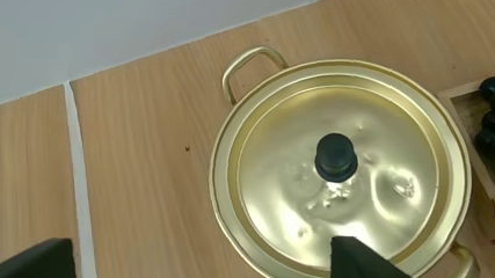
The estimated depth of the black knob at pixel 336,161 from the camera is 27 centimeters.
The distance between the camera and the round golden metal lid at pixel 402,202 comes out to 28 centimeters.
